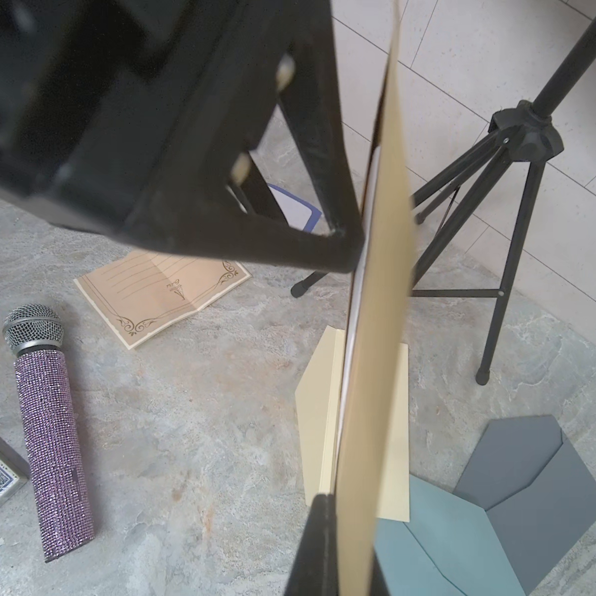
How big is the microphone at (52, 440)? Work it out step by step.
Real size: about 23.2 cm
Opposite edges: (28, 304), (73, 549)
Apparent size = sqrt((73 - 28)^2 + (549 - 304)^2) = 249 px
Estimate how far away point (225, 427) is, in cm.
39.7
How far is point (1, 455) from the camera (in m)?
0.322
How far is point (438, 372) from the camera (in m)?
0.507
